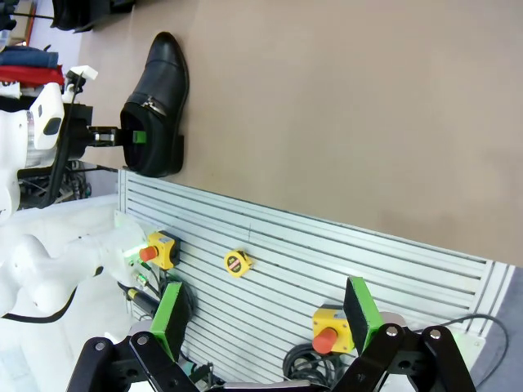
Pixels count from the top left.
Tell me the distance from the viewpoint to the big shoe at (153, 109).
17.6 in

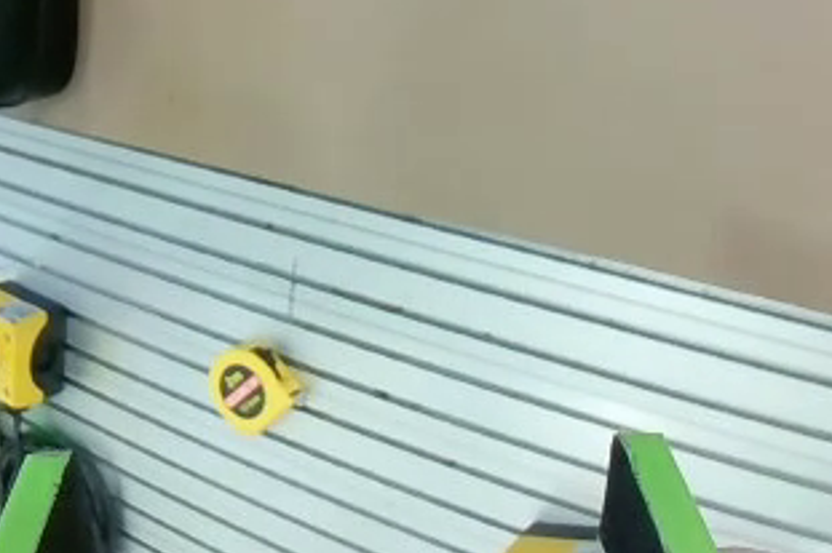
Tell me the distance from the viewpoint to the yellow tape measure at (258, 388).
25.5 in

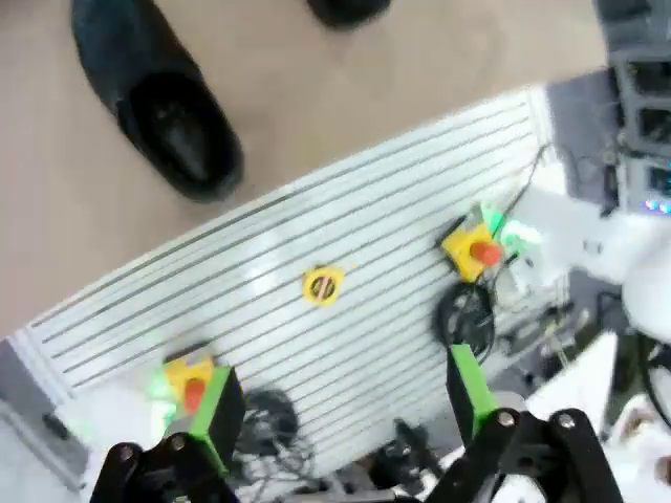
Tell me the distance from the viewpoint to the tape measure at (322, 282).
22.4 in

